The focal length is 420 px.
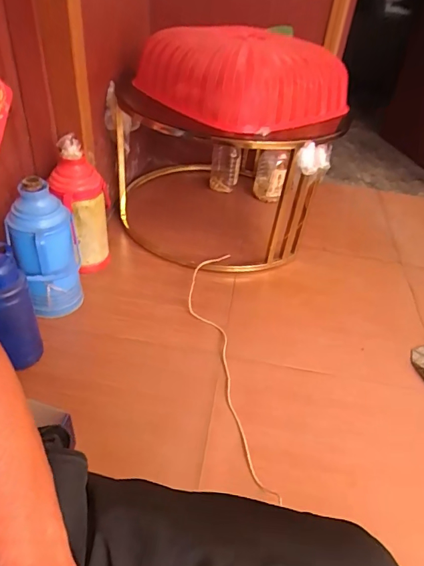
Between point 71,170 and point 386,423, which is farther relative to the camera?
point 71,170

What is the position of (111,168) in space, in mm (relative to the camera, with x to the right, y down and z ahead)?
(-336, -383, 1398)

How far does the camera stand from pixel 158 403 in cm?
96.9

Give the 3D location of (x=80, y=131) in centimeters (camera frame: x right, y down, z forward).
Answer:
(-35.1, -40.5, 111.9)

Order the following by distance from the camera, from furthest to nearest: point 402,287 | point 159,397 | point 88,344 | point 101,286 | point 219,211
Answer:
point 219,211 > point 402,287 > point 101,286 > point 88,344 > point 159,397

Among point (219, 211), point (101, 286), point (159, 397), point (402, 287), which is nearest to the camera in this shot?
point (159, 397)

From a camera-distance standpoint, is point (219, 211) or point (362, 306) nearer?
point (362, 306)

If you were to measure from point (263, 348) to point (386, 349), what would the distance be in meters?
0.350

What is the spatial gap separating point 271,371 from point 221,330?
18.0cm

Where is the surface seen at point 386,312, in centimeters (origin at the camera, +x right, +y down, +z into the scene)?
(54.2, 9.0, 130.3)

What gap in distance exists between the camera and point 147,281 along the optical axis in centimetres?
129.6

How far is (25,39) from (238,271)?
0.845 meters

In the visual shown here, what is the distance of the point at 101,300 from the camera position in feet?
4.035

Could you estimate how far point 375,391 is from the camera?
105.7 cm

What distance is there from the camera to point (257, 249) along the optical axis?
1.509 metres

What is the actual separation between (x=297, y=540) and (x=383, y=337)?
967 millimetres

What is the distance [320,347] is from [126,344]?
0.526 m

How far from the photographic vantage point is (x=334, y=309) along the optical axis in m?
1.266

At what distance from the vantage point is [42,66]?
1.027 meters

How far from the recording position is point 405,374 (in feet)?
3.662

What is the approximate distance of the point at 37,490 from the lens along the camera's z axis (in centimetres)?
31.4

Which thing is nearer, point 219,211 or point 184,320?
point 184,320

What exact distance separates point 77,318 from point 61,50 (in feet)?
2.200
